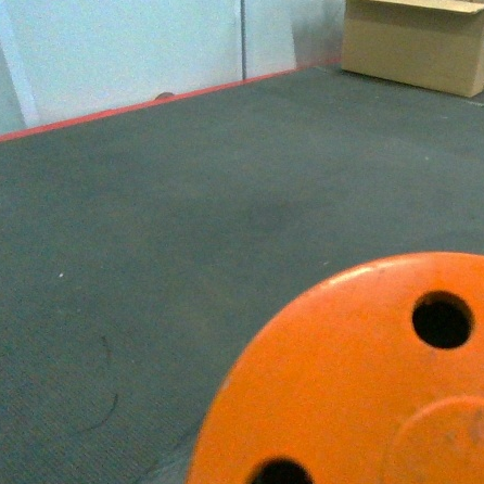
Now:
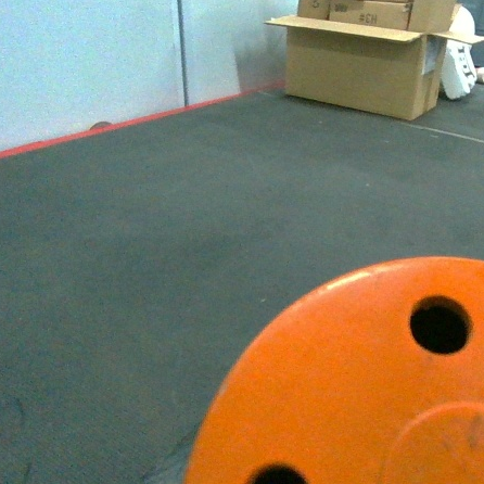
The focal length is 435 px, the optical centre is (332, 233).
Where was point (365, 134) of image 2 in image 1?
[422, 109]
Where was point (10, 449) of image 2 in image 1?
[100, 379]
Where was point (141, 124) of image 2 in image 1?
[202, 95]
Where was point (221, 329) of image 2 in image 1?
[287, 287]
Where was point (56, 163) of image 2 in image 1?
[126, 129]
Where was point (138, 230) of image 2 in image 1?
[204, 193]
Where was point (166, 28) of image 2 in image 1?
[228, 1]
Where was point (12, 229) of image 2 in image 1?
[90, 187]
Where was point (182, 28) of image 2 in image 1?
[244, 1]
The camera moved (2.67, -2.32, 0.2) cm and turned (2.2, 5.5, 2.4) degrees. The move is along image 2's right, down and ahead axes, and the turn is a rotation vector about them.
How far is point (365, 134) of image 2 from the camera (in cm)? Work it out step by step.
Match in image 1: (422, 109)
Lens distortion: small
Corrected for the turn = (422, 109) rotated by (-2.2, -5.5, -2.4) degrees = (374, 126)
Disparity in x = 374 - 365 = 9 px, too small to triangulate
Depth ≈ 119.3 cm
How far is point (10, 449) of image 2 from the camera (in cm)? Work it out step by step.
Match in image 1: (100, 379)
Lens distortion: small
Corrected for the turn = (100, 379) rotated by (-2.2, -5.5, -2.4) degrees = (47, 418)
Disparity in x = 47 - 10 = 37 px
Pixels from centre = 47 - 332 = -285 px
Depth = (focal length * move right - pixels from centre * move ahead) / disparity = (435 * 2.67 - (-285) * 0.2) / 37 = (1161.45 - (-57)) / 37 = 1218.45 / 37 = 32.9 cm
